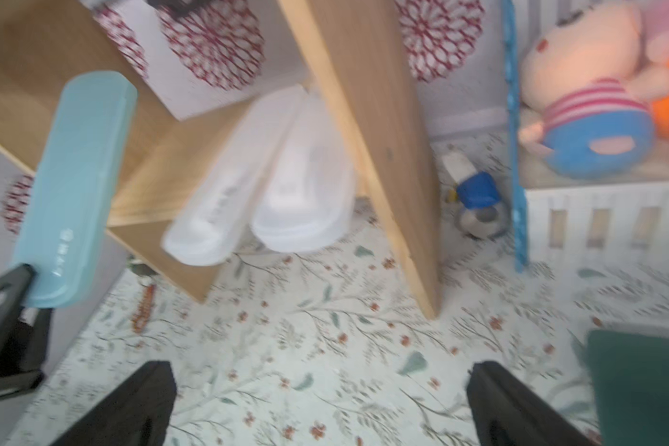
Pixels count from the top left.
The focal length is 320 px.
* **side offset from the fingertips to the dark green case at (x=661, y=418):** 24.7 cm to the right
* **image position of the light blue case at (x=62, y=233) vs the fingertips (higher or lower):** higher
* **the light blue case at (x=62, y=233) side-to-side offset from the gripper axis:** 23.6 cm to the left
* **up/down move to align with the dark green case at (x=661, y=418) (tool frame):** 15.0 cm down
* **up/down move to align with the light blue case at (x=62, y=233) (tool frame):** 6.8 cm down
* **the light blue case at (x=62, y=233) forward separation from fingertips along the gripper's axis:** 18.2 cm
